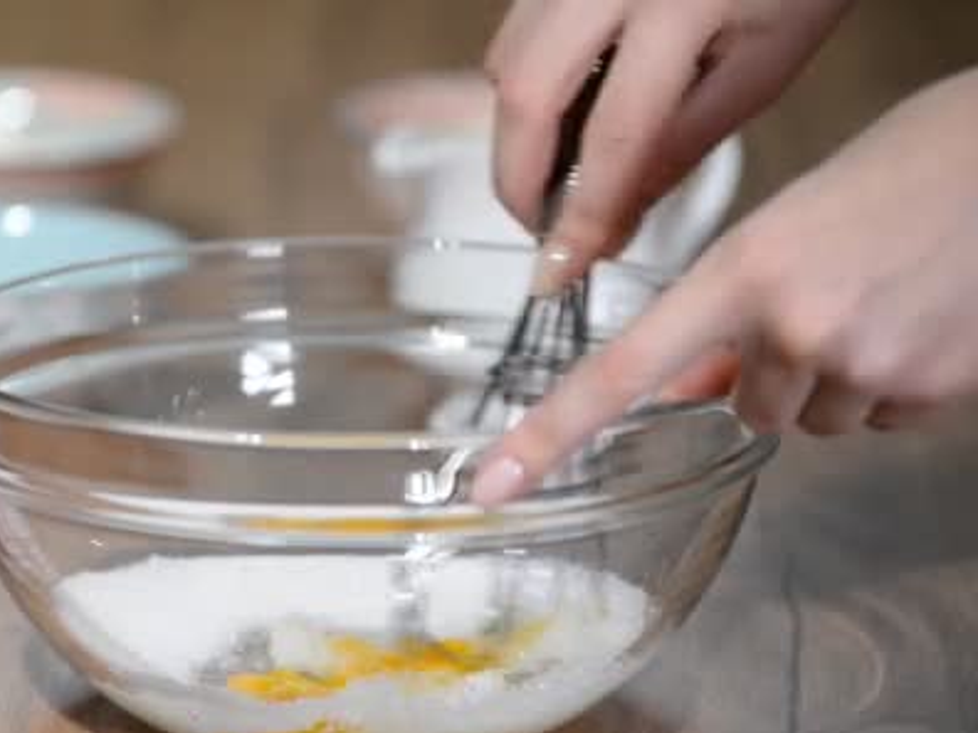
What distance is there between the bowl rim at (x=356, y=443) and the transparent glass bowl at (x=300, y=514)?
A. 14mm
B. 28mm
B. 28mm
